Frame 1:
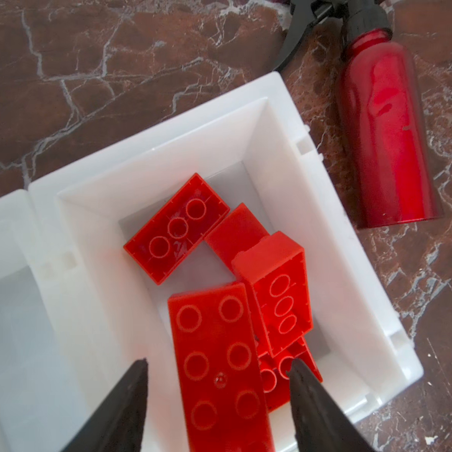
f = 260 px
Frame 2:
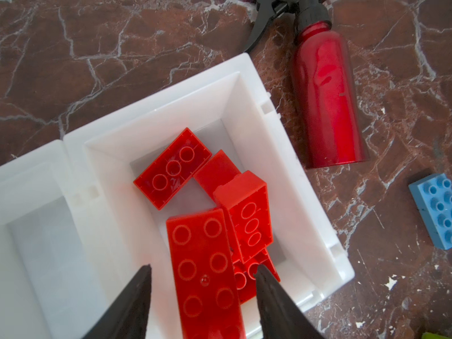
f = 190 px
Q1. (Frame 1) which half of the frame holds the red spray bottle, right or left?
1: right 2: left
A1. 1

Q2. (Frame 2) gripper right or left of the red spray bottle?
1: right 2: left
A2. 2

